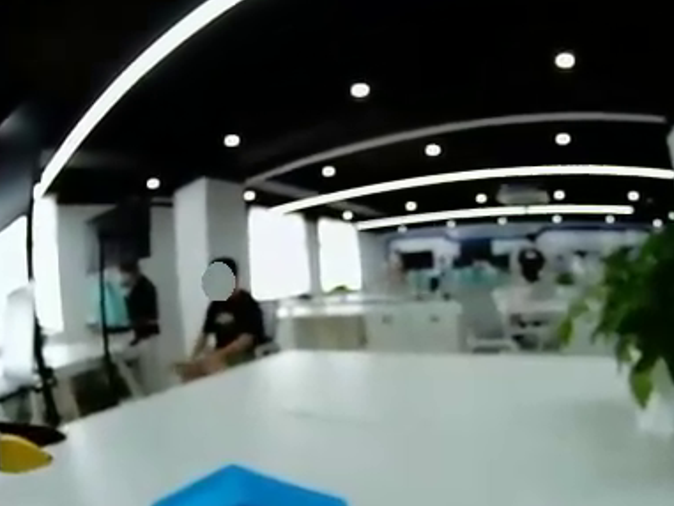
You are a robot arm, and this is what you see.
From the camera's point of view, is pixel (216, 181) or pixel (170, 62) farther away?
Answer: Pixel (216, 181)
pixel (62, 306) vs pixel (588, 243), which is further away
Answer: Pixel (588, 243)
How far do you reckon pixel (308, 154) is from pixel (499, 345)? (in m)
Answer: 3.02 metres
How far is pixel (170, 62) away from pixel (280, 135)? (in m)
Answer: 1.52 metres
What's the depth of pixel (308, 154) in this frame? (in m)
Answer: 4.12 metres
